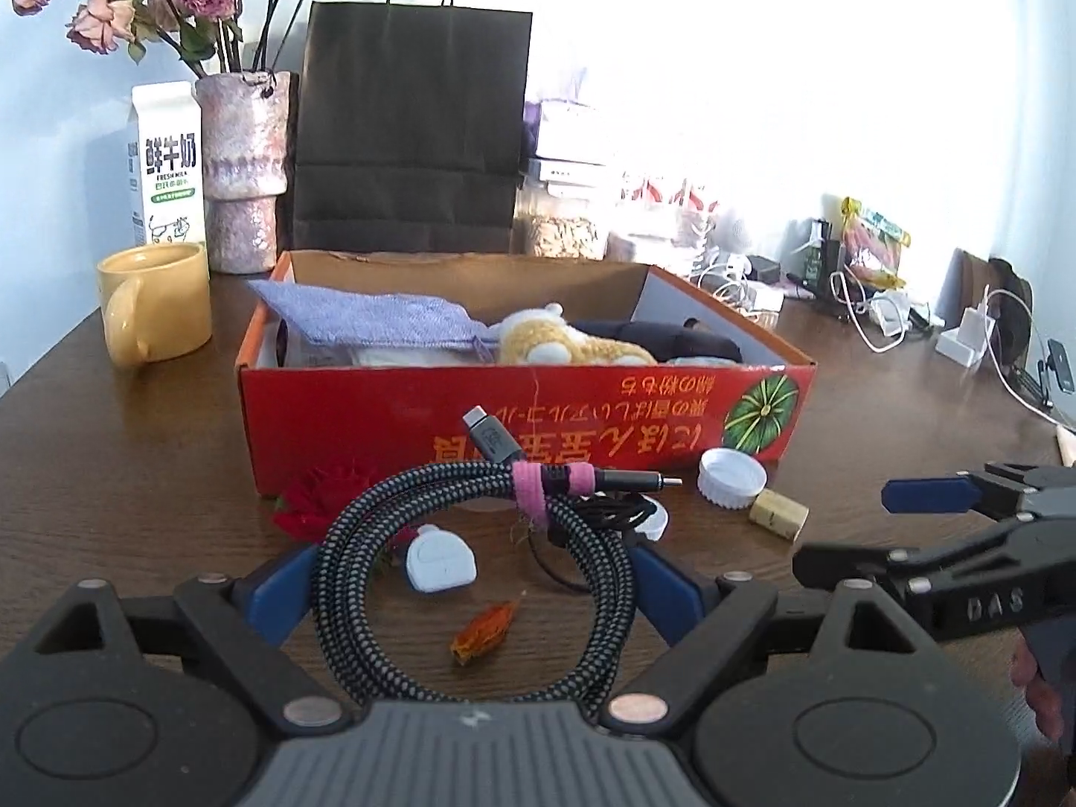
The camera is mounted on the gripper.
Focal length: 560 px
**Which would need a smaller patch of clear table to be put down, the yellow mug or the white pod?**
the white pod

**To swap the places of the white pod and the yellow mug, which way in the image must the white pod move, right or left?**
left

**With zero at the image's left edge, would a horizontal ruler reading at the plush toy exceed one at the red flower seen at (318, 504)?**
yes

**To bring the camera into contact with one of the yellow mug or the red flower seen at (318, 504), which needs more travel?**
the yellow mug

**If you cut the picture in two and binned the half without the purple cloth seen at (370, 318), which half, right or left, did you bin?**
right

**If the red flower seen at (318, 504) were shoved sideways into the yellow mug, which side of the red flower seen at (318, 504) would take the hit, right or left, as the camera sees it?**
left

